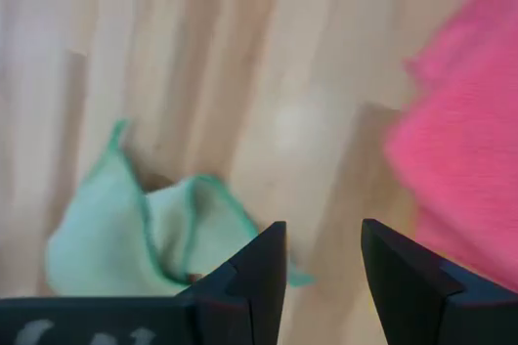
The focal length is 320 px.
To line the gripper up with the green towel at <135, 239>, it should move 15.2cm to the left and 9.2cm down.
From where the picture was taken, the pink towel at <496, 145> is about 13.4cm away.
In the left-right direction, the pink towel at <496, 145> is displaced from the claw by 7.6cm to the right.
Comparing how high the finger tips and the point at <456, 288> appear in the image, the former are higher.
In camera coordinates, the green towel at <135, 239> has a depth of 28.2cm.
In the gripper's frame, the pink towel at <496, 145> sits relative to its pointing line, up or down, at 2.3cm up.
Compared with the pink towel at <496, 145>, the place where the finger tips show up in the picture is lower.
